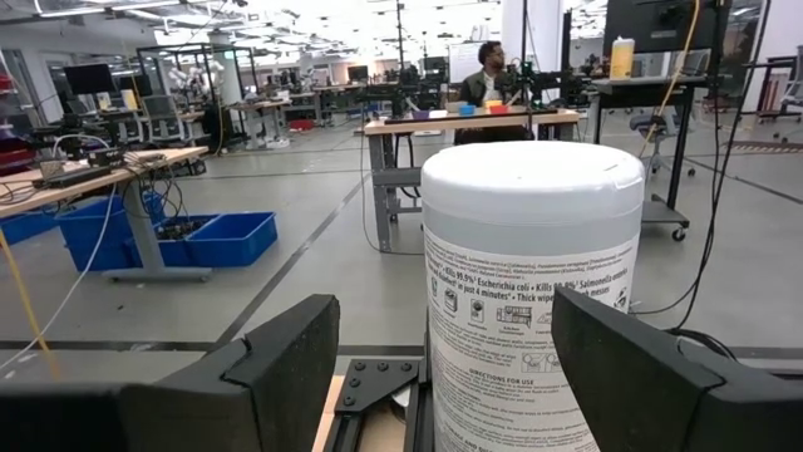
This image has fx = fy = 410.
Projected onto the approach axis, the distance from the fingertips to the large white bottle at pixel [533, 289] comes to 56 mm.
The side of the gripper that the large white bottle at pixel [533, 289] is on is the right.
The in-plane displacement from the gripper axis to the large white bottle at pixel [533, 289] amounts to 44 mm to the right and 27 mm down.
